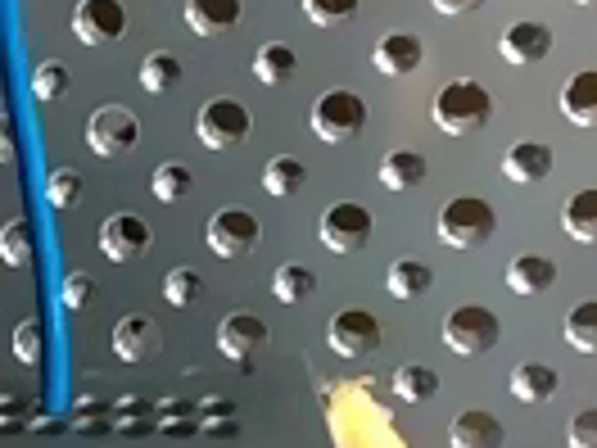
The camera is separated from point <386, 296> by 25 cm.
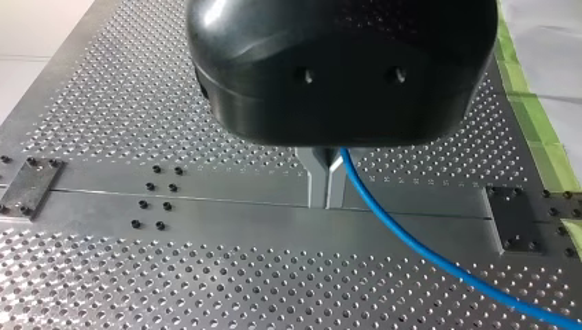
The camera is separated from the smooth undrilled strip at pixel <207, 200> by 55 cm.
